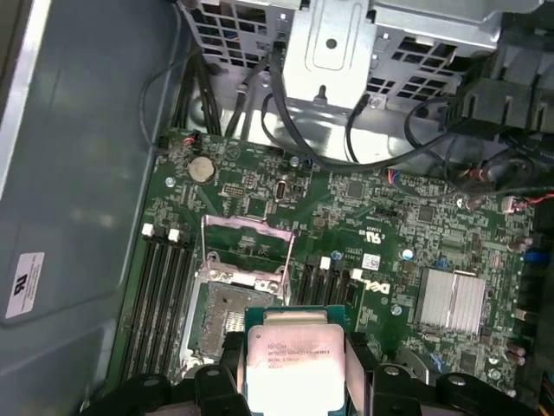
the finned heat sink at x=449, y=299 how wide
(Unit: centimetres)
I'd say 4.6 centimetres.
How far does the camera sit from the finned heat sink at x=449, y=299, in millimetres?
Approximately 254 millimetres.
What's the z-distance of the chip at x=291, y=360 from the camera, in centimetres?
Close to 15.0 centimetres.
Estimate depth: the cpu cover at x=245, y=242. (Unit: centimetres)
About 27.1 centimetres.
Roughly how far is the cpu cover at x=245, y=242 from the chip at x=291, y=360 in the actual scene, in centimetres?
I get 13.2 centimetres.
